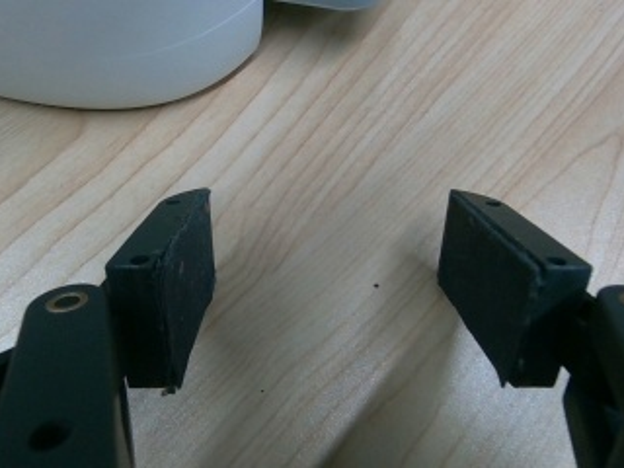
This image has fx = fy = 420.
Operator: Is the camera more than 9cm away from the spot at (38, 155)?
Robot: Yes.
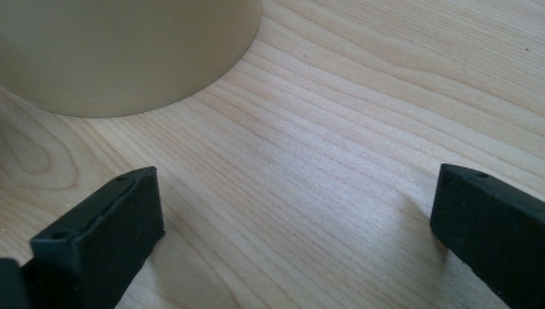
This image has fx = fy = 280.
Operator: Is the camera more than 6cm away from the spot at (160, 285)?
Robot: Yes.
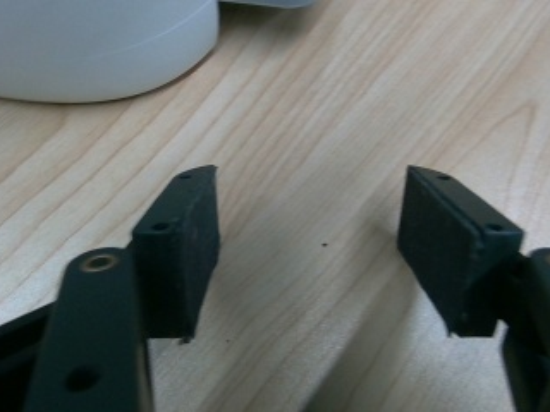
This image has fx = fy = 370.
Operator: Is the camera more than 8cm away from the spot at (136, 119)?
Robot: Yes.
